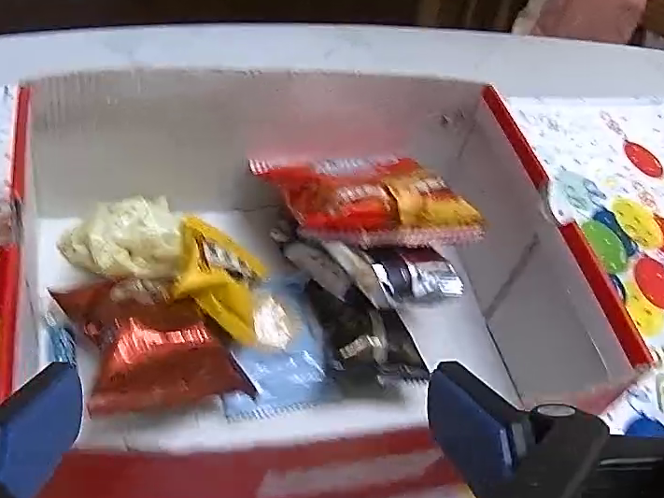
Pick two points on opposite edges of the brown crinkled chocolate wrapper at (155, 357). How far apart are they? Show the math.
True size ≈ 6.5 cm
Edge pixels: (143, 280), (164, 409)
Size in the image = sqrt((164 - 143)^2 + (409 - 280)^2) = 131 px
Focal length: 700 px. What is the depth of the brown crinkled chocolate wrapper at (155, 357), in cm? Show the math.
Distance from the camera = focal length * true size / size in the image = 700 * 6.5 / 131 = 34.7 cm
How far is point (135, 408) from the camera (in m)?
0.32
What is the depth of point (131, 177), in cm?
41.8
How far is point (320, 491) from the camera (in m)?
0.29
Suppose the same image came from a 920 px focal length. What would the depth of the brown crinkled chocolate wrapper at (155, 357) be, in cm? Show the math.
Distance from the camera = focal length * true size / size in the image = 920 * 6.5 / 131 = 45.6 cm
